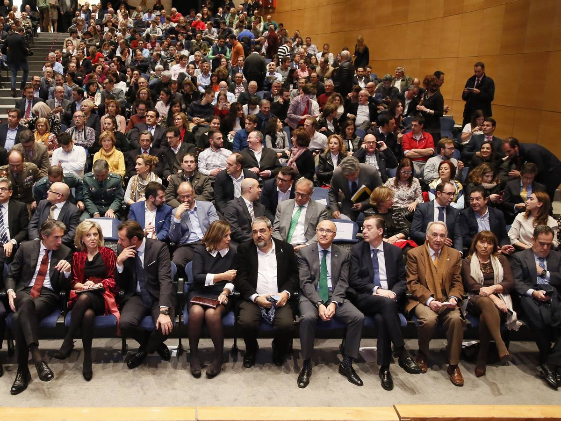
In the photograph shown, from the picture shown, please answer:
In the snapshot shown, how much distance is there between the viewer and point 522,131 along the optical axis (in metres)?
8.52

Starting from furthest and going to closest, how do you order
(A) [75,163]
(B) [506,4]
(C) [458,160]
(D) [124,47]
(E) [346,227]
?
(D) [124,47] > (B) [506,4] > (C) [458,160] > (A) [75,163] > (E) [346,227]

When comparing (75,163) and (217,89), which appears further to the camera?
(217,89)

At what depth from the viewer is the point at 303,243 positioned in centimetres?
521

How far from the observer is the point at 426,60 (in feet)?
38.3

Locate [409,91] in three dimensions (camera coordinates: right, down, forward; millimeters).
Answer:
(2175, -2008, 9191)

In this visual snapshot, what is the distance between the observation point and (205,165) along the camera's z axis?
257 inches

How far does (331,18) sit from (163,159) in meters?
11.0

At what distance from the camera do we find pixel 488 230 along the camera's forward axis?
5029mm

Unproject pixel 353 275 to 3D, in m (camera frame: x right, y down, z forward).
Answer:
(0.61, 0.55, 4.58)

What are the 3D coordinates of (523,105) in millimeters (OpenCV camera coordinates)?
(3719, -1620, 8477)

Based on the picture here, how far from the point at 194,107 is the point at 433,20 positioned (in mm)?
6173

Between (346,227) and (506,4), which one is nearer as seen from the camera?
(346,227)

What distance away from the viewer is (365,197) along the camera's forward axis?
5.81 meters

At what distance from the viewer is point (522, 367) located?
4.64 meters

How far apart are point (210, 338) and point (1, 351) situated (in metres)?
1.81

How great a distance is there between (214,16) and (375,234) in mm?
15974

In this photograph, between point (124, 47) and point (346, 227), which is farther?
point (124, 47)

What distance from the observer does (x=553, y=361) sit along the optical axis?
4.45 meters

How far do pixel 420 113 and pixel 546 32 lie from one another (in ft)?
6.94

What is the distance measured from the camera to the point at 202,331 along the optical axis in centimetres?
436

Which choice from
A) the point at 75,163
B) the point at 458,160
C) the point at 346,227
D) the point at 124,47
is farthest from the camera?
the point at 124,47

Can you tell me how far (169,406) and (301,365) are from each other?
1.19 m
